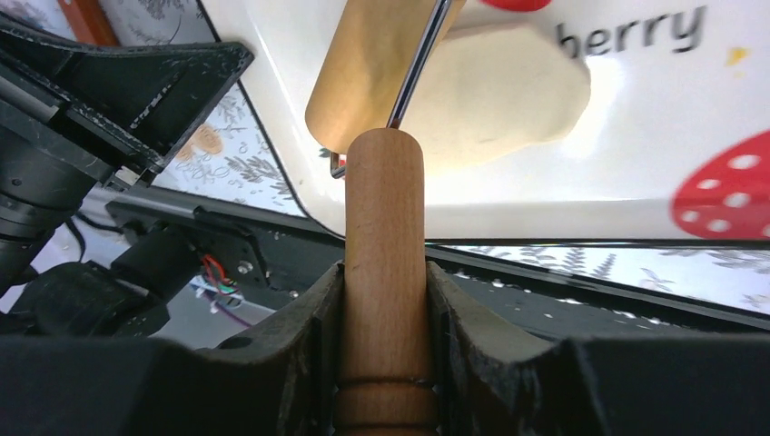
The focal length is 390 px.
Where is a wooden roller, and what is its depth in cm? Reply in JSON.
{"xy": [386, 403], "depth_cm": 10.0}
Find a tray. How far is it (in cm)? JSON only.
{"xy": [656, 172], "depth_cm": 19.4}
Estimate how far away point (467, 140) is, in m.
0.219
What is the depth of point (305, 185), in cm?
28.2
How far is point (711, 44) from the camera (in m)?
0.156
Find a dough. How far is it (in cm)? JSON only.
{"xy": [501, 95], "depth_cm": 19.8}
